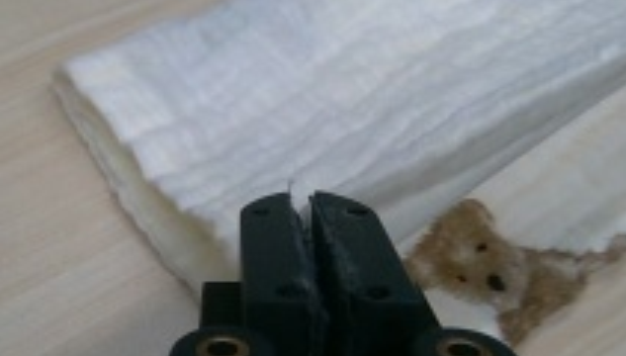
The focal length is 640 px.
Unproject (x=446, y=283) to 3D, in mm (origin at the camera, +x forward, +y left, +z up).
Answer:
(173, -35, -28)

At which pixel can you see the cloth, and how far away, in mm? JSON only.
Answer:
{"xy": [449, 60], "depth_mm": 222}

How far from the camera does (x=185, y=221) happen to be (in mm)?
167

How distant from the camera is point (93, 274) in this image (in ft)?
0.523

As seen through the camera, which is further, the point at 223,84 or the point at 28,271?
the point at 223,84

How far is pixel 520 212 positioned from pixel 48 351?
13.7 cm

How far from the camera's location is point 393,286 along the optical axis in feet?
0.274

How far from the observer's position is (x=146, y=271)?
16.3 cm

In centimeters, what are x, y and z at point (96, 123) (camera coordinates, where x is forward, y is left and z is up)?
(18.3, 6.4, 1.6)

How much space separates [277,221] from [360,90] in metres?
0.108

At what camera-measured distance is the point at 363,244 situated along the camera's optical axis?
0.309 ft

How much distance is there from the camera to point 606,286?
0.185 m

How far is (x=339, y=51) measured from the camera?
0.710 ft

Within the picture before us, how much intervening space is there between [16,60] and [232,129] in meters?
0.075

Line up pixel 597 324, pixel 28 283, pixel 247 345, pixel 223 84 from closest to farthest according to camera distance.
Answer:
pixel 247 345 < pixel 28 283 < pixel 597 324 < pixel 223 84

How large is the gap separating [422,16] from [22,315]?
0.165 m

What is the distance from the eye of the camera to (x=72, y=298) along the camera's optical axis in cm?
15.5

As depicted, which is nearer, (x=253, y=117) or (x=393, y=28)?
(x=253, y=117)
